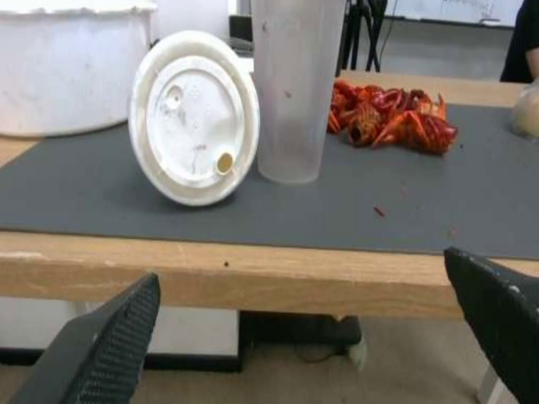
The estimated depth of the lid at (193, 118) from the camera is 22.7 centimetres.
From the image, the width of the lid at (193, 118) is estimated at 8.7 centimetres.
